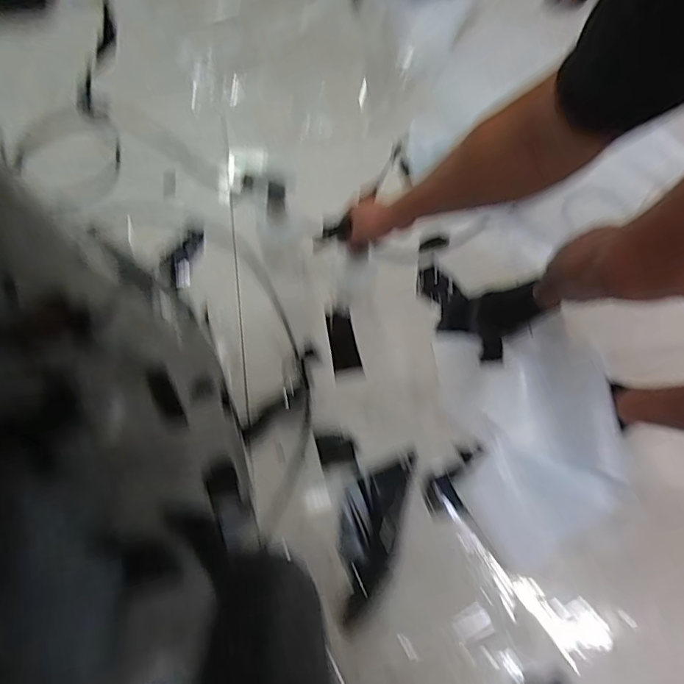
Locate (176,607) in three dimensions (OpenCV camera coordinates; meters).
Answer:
(-0.182, 0.292, 0.524)

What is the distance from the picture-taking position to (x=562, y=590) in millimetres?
861

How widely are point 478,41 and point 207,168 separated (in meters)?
0.729

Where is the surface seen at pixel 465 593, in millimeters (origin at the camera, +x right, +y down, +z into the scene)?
(227, 462, 873)

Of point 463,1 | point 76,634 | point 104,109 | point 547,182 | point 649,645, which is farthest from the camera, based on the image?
point 463,1

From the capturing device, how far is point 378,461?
91.0 centimetres

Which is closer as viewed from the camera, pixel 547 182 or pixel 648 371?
pixel 547 182

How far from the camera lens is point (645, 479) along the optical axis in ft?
2.789

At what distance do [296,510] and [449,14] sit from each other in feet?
4.180

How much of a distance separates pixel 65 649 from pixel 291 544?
17.20 inches

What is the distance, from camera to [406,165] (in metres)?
1.126

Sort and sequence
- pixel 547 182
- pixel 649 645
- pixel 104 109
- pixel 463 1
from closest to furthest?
1. pixel 547 182
2. pixel 649 645
3. pixel 104 109
4. pixel 463 1

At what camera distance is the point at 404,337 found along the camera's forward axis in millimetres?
971

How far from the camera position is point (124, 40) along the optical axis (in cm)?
114.2

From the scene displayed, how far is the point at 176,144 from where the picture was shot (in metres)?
1.100

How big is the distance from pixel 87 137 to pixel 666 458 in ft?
4.310

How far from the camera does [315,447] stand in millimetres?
906

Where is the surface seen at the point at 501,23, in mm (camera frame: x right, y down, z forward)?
(393, -784, 1174)

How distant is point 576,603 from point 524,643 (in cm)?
11.8

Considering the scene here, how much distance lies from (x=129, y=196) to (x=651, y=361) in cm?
120.2

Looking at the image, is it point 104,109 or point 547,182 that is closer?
point 547,182

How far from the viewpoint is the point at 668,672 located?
0.840m

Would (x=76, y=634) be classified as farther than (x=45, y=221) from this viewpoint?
No
